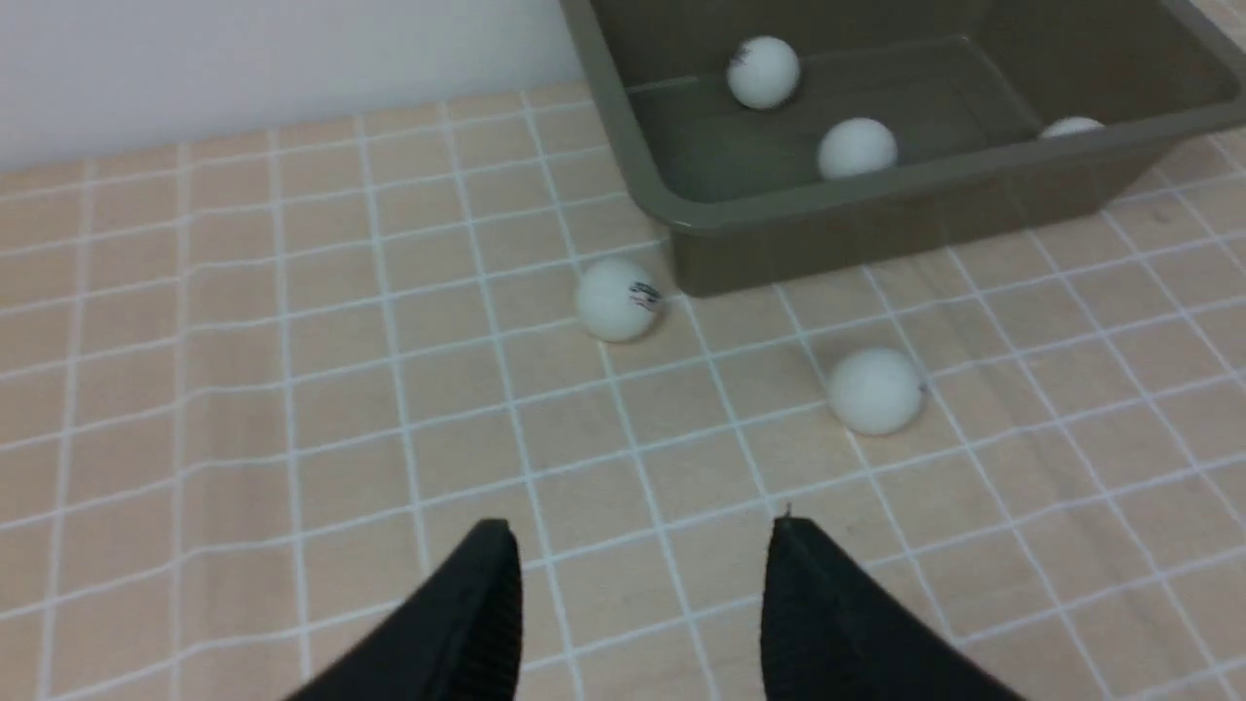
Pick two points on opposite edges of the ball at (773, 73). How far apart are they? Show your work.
Physical size ≈ 4.1 cm
Opposite edges: (727, 73), (799, 73)
Apparent size = 799 - 727 = 72 px
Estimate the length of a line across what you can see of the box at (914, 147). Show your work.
Physical size ≈ 24.5 cm
Opposite edges: (612, 147), (1170, 147)
Apparent size = 1170 - 612 = 558 px
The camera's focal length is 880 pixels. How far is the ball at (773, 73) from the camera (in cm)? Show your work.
Depth = focal length · physical size / apparent size = 880 · 4.1 / 72 = 50.1 cm
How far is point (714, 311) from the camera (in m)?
0.432
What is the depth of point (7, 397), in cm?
38.9
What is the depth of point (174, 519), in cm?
35.9
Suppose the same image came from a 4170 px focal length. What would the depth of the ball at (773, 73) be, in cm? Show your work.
Depth = focal length · physical size / apparent size = 4170 · 4.1 / 72 = 237.5 cm
